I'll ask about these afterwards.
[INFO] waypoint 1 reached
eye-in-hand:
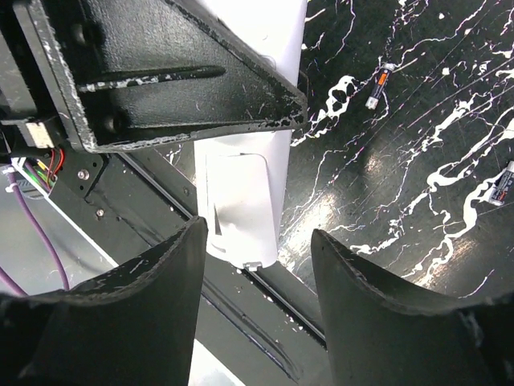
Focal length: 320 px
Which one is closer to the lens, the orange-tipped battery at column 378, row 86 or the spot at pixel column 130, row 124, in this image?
spot at pixel column 130, row 124
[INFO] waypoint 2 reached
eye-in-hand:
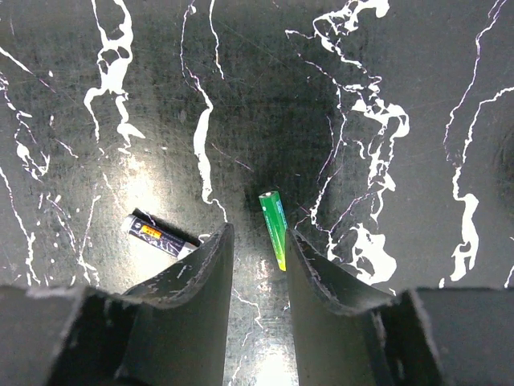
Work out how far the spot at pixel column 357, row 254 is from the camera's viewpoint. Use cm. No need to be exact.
18
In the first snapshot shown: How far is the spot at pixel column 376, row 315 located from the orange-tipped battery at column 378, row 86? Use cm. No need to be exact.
28
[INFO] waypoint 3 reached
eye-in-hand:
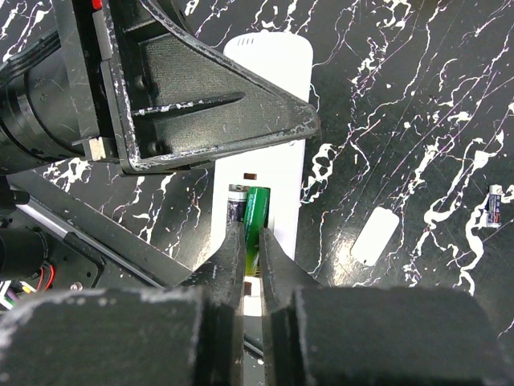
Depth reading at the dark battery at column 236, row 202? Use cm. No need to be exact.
15
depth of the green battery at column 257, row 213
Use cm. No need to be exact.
15
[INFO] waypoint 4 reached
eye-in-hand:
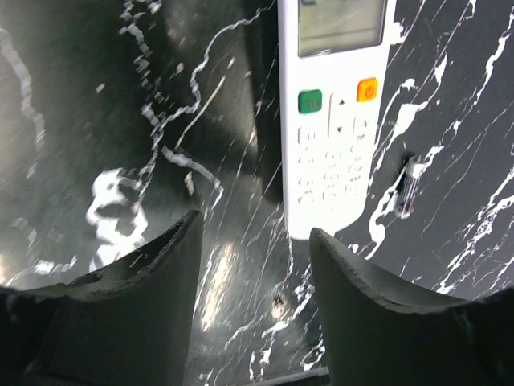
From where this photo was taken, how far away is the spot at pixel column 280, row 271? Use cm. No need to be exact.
21
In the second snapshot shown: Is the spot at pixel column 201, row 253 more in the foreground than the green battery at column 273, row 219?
Yes.
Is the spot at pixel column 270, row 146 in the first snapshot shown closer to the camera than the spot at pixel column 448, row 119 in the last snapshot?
Yes.
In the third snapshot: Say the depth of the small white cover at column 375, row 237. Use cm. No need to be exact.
33
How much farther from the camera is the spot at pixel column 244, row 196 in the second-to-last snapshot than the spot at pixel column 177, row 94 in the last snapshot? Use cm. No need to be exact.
3
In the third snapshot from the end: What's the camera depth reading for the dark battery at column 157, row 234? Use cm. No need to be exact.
16
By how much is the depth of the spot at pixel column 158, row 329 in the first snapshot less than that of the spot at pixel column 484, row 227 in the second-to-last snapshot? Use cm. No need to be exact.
23
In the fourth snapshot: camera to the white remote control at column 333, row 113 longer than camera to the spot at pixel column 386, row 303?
Yes.
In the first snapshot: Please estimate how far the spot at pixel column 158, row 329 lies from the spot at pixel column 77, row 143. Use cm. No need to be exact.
7
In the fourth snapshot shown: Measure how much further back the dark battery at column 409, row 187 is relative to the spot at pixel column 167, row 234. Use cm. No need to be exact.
8
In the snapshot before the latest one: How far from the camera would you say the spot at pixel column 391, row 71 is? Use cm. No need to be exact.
35
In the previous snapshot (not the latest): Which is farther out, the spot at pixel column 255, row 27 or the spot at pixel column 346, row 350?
spot at pixel column 255, row 27
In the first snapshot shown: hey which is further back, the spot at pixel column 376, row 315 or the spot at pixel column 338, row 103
spot at pixel column 338, row 103
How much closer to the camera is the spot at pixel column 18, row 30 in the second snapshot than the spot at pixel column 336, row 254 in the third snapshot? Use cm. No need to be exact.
19
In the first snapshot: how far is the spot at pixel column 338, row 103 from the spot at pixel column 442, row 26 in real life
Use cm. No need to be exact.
11
